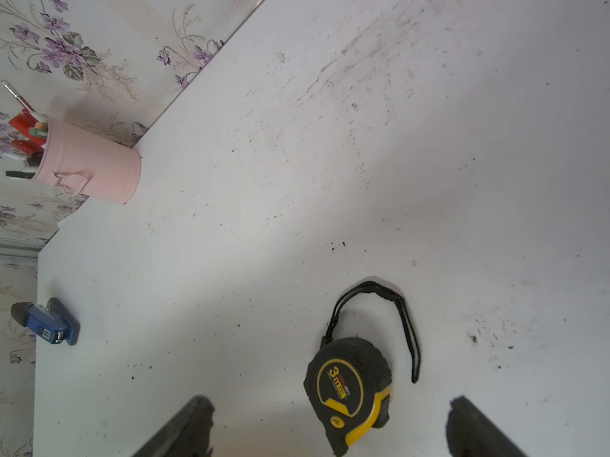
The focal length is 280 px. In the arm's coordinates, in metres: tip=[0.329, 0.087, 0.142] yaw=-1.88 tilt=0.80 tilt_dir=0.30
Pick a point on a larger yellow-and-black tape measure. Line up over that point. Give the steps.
Larger yellow-and-black tape measure: pixel (347, 383)
Where the gripper would land: (418, 354)
Gap right in the image ~ -0.044 m
Gap up in the image ~ -0.018 m
Image right, in the arm's axes = (cos(yaw), sin(yaw)) = (cos(-1.88), sin(-1.88)) = (-0.304, -0.953)
Image up, in the arm's axes = (-sin(yaw), cos(yaw)) = (0.953, -0.304)
Move = gap right * image right + gap up * image up = -0.044 * (-0.304, -0.953) + (-0.018) * (0.953, -0.304) = (-0.004, 0.047) m
New position = tip + move = (0.329, 0.087) + (-0.004, 0.047) = (0.325, 0.134) m
Distance to move = sqrt((-0.004)**2 + 0.047**2) = 0.047 m
Lined up before the move (within 0.02 m)? 0.047 >= 0.02, so no
